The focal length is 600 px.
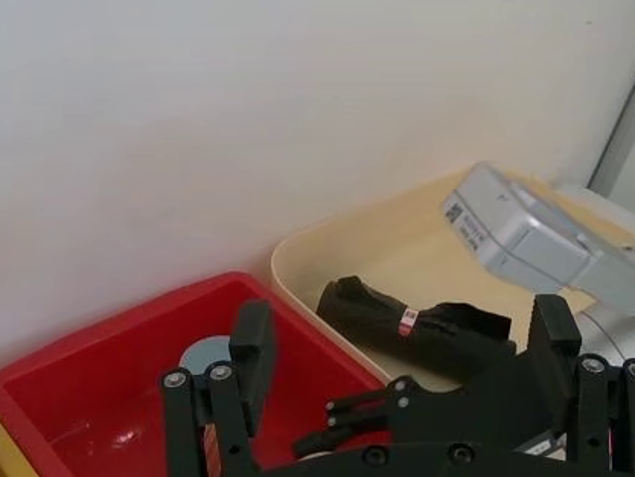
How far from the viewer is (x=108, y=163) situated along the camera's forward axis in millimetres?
346

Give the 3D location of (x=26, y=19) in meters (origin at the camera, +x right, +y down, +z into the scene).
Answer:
(-0.126, -0.096, 0.280)

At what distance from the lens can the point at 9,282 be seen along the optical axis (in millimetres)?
339

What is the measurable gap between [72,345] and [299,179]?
0.198 metres

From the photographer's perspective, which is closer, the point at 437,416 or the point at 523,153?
the point at 437,416

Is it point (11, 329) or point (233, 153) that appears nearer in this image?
point (11, 329)

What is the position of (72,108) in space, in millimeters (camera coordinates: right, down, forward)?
(-121, -64, 316)

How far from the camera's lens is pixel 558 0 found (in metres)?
0.603

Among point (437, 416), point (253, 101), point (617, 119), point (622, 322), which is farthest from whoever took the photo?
point (617, 119)

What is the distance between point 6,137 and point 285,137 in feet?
0.611

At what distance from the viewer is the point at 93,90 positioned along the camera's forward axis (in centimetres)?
31.8

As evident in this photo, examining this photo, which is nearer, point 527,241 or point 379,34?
point 527,241

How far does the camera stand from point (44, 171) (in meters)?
0.322

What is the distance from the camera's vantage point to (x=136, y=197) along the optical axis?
372 mm

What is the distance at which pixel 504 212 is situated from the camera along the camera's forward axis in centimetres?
16.7

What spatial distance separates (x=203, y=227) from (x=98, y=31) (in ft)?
0.508

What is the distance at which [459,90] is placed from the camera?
0.566 metres

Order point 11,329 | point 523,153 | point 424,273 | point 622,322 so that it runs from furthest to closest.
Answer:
point 523,153, point 424,273, point 11,329, point 622,322

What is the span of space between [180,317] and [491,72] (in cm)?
38.5

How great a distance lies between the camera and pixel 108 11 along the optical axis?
0.994ft

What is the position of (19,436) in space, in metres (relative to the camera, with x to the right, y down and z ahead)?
(-0.151, 0.101, 0.317)

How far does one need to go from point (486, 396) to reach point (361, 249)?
1.051 ft

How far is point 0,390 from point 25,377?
0.016 meters
